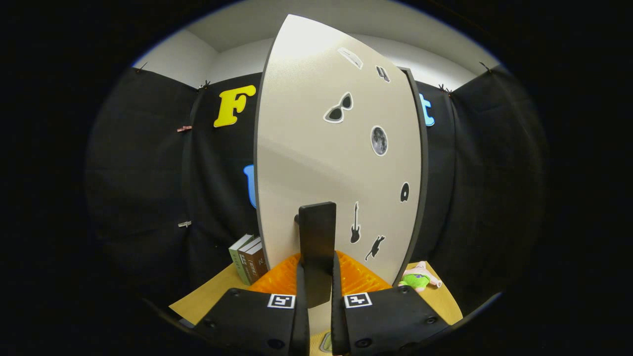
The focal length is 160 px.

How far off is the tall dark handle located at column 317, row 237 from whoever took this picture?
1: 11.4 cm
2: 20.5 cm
1

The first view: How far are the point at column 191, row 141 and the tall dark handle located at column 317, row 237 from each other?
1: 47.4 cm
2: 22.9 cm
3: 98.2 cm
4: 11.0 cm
3

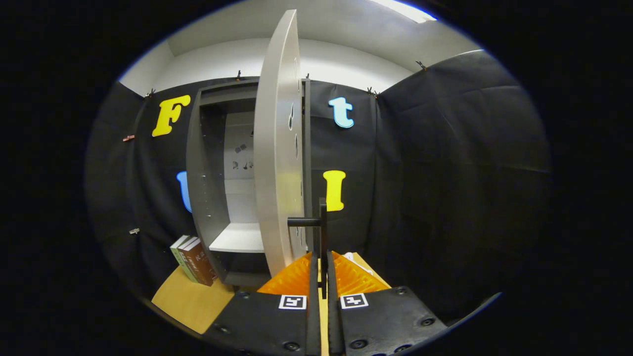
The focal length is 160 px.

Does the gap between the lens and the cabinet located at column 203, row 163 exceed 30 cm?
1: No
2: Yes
2

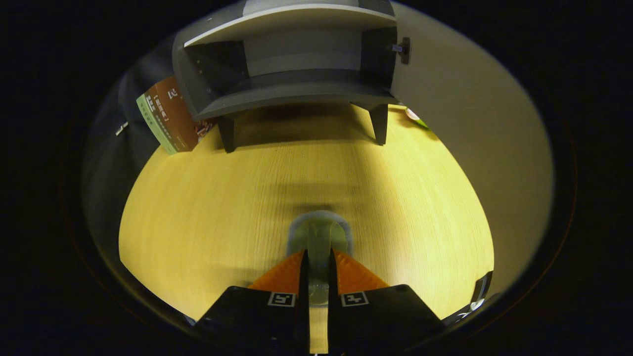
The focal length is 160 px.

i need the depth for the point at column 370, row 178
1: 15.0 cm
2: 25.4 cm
2

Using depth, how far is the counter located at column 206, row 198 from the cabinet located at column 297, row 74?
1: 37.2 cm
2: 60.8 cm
1

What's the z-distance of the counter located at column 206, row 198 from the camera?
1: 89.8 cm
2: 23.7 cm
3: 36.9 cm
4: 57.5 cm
2

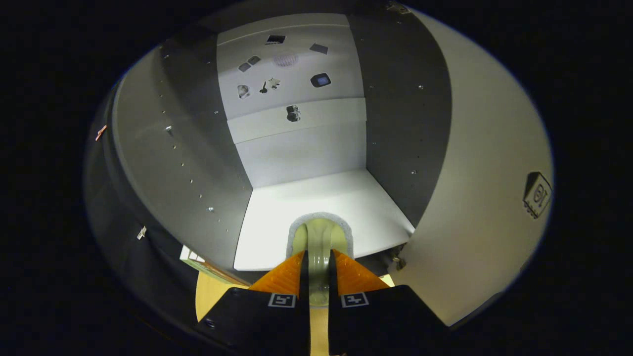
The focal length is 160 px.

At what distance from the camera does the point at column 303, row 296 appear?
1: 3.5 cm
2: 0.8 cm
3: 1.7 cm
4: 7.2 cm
4

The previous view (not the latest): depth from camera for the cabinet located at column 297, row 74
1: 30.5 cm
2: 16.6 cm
1

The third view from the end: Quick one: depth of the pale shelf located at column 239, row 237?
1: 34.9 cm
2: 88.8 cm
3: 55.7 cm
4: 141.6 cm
3

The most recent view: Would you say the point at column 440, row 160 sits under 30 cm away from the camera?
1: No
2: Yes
2

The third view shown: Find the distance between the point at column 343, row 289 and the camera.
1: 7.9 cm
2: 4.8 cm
1

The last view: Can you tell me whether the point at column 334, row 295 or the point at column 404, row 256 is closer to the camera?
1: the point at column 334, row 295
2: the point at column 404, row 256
1

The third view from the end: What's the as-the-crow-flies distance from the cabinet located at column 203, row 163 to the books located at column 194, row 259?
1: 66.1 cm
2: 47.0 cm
2

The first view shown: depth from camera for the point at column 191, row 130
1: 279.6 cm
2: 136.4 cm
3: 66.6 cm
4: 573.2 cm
3

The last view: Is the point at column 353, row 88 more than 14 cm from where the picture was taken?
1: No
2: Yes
2

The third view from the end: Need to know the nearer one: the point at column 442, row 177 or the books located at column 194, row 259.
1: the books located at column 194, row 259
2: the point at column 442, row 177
1

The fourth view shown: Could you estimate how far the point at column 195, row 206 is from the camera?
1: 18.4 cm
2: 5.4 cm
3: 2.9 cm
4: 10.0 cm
1

